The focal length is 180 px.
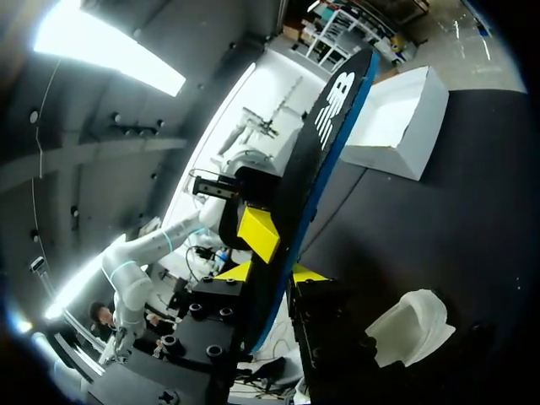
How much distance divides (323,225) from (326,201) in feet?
0.356

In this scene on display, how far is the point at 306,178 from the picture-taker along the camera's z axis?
93 mm

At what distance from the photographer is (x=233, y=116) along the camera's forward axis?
174.72 inches

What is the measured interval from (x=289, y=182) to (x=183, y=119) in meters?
5.109

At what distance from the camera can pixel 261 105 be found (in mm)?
4334

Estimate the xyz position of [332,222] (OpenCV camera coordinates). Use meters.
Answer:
(0.182, 0.071, 0.516)

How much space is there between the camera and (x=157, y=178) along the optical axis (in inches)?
184.75

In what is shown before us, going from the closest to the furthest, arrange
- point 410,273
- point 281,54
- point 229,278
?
point 229,278, point 410,273, point 281,54

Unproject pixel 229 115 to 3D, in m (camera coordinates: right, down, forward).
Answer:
(-1.136, -2.290, 4.428)

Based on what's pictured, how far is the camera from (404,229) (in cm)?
26.5

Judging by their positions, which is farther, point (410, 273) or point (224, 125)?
point (224, 125)

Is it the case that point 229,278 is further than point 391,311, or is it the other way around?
point 391,311

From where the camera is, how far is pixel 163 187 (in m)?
4.825

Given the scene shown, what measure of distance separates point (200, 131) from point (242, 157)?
497.7cm

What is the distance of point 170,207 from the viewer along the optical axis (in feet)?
16.183

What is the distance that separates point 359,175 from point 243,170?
43.1cm

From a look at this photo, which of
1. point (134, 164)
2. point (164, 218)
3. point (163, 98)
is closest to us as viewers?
point (163, 98)

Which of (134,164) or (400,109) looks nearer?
(400,109)

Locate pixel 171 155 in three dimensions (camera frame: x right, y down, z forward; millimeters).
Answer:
(-2933, -1272, 4575)

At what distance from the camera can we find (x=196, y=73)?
323.6 centimetres

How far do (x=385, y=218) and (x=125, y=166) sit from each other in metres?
4.311

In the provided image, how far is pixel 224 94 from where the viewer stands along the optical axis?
4183 millimetres

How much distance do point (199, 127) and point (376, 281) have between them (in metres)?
5.188
